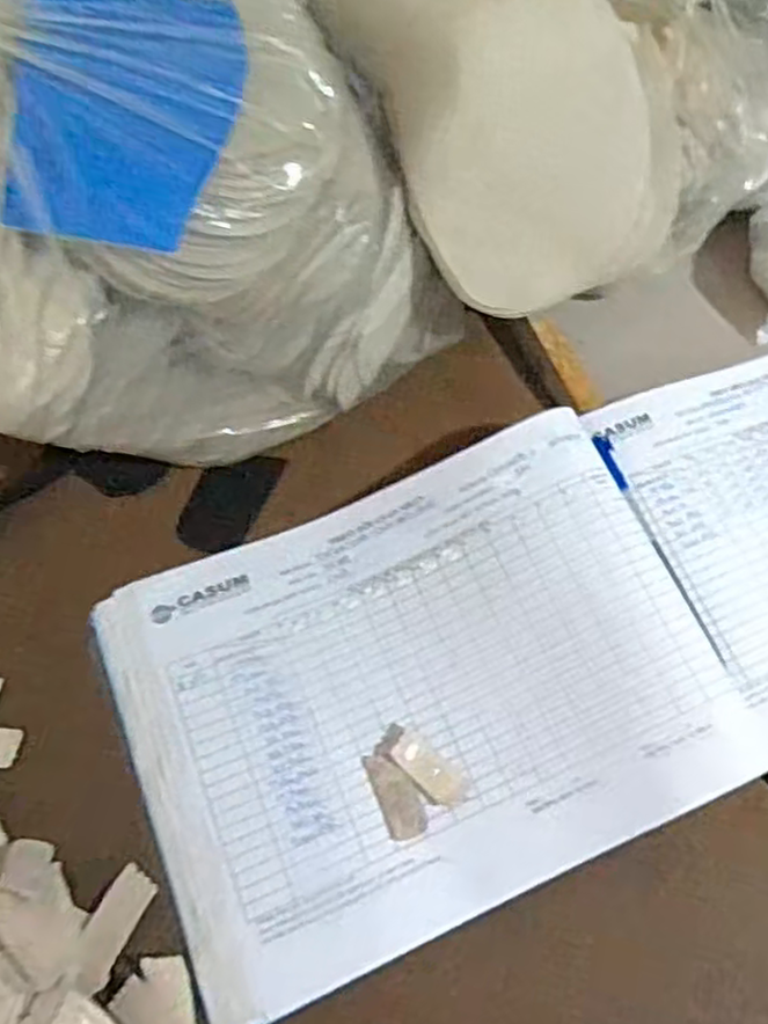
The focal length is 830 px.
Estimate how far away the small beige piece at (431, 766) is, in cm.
40.1
